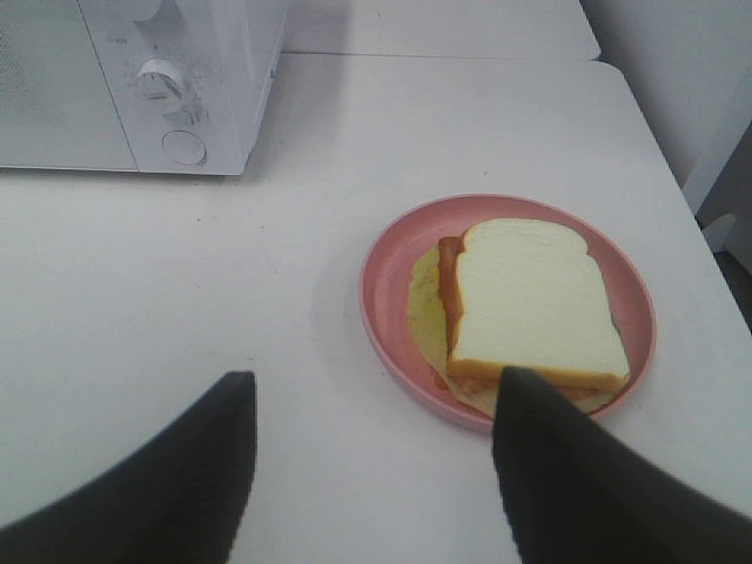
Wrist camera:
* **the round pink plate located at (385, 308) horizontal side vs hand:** right
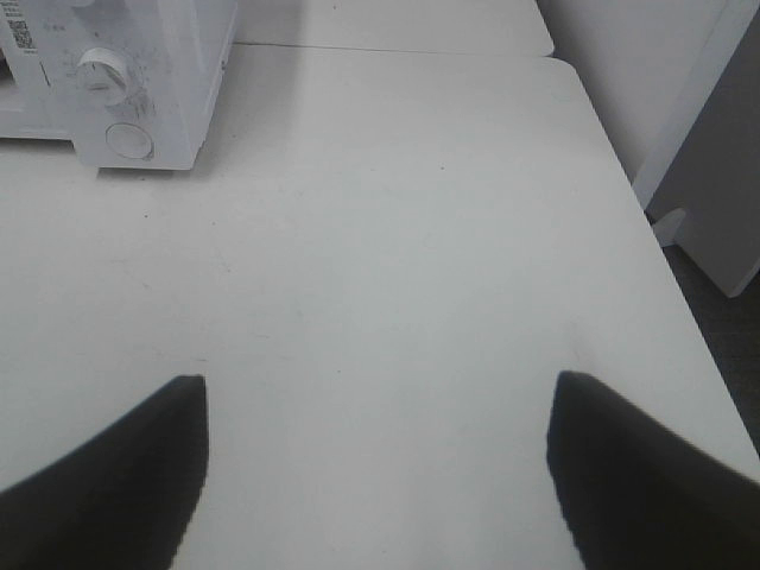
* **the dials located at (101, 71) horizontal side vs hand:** left
